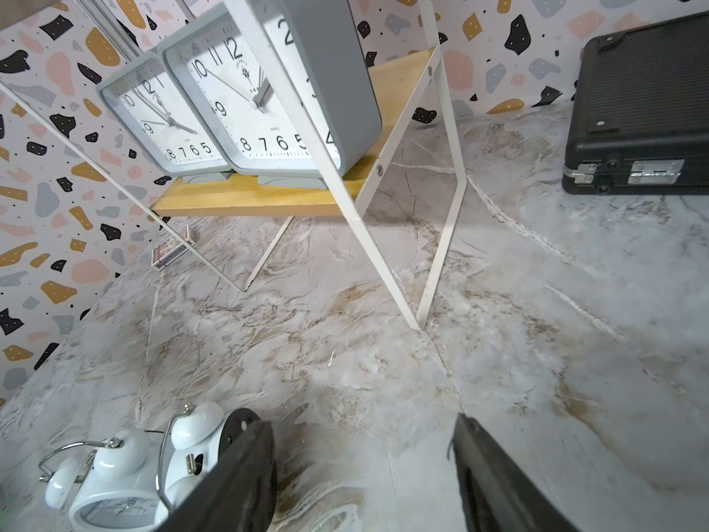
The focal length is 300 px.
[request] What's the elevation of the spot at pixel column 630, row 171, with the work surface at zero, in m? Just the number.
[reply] 0.030
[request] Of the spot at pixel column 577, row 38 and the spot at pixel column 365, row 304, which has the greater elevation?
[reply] spot at pixel column 577, row 38
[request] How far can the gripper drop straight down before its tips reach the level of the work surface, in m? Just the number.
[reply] 0.169
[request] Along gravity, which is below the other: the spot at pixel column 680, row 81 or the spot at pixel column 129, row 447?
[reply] spot at pixel column 680, row 81
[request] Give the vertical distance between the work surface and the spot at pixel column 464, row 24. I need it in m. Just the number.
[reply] 0.108
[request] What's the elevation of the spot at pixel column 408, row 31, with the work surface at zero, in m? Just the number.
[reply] 0.124
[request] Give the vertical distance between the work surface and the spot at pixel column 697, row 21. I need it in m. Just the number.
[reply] 0.060
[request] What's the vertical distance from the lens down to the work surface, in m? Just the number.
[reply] 0.266
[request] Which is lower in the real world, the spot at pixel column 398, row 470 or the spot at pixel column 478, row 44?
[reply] spot at pixel column 398, row 470
